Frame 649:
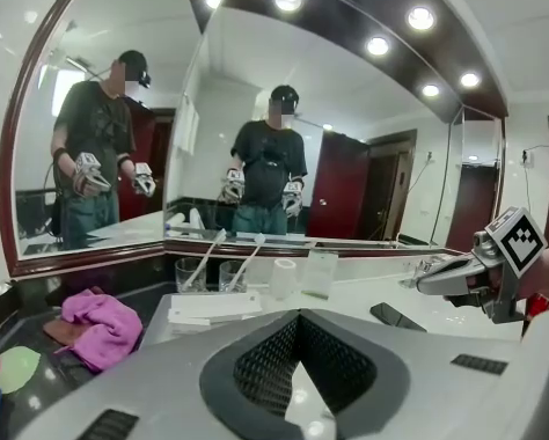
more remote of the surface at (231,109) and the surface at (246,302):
The surface at (231,109).
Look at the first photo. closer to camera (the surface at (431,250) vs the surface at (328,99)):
The surface at (431,250).
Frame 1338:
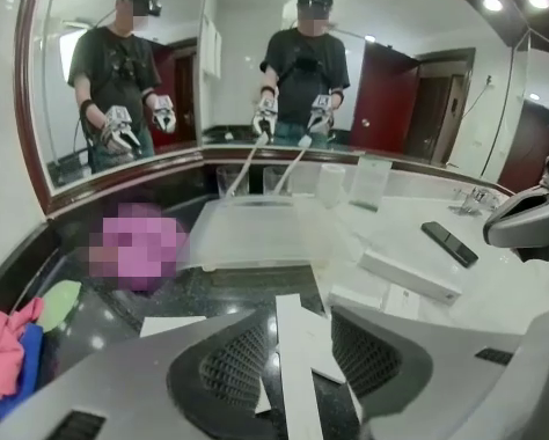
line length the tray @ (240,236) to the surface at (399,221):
1.4 feet.
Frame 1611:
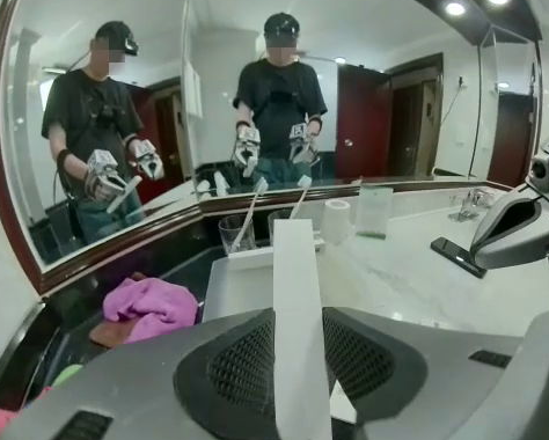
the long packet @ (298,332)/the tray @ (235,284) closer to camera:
The long packet.
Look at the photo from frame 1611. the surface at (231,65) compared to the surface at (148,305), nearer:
The surface at (148,305).
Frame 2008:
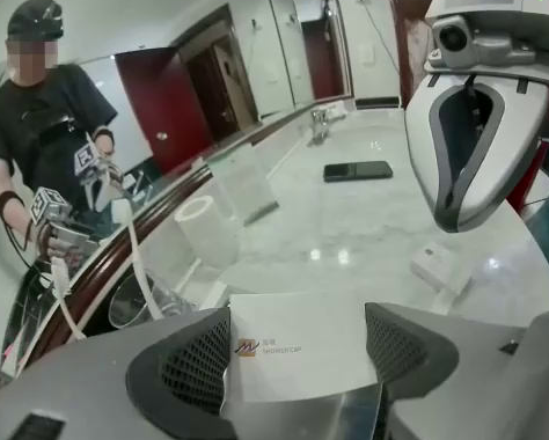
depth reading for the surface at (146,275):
0.6 feet.
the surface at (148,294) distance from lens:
0.6 feet.
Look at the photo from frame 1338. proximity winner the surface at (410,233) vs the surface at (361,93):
The surface at (410,233).
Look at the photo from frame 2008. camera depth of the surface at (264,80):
4.1 feet.
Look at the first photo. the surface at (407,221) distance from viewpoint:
4.6 feet.
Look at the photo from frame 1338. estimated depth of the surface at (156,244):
0.9 feet.
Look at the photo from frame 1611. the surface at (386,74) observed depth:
4.7 feet.
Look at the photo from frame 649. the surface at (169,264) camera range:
1.5 feet.
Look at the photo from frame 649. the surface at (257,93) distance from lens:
5.3 feet.
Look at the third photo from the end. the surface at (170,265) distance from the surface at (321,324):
0.8 feet.
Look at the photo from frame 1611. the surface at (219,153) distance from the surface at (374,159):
5.8 feet.
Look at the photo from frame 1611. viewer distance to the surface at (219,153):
5.4 feet.
